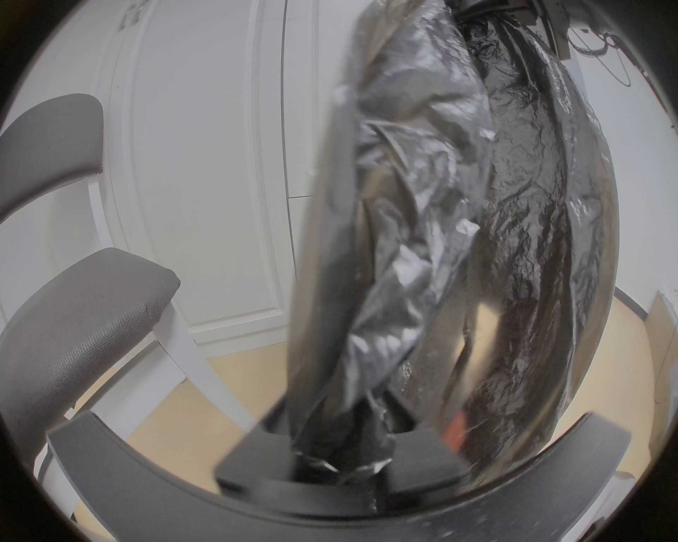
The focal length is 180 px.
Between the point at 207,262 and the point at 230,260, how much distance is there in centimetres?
5.7

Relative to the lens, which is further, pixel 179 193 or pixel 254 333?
pixel 254 333

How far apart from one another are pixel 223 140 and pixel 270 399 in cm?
61.1

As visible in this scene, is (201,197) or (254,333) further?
(254,333)

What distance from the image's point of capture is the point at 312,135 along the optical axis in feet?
1.108

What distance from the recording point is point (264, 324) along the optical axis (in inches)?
20.03

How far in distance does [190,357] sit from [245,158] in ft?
1.187

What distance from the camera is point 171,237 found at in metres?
0.314

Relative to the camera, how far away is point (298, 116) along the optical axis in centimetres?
30.8

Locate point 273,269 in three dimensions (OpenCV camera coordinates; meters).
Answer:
(-0.163, -0.005, 0.446)

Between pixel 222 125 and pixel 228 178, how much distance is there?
11.1cm

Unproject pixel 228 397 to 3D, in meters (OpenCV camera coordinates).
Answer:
(-0.126, 0.144, 0.165)

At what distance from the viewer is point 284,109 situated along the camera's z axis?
0.291m

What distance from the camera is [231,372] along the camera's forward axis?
18.31 inches

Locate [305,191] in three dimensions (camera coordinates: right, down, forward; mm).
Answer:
(-74, -181, 390)

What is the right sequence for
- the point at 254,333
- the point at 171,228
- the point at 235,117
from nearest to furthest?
the point at 235,117
the point at 171,228
the point at 254,333

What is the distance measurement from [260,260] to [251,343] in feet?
0.953

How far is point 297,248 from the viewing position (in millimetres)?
447

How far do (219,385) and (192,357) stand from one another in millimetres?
53

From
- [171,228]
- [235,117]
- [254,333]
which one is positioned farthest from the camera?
[254,333]

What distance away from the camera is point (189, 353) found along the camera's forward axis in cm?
12.2

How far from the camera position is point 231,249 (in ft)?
1.257

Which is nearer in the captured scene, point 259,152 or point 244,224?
point 259,152
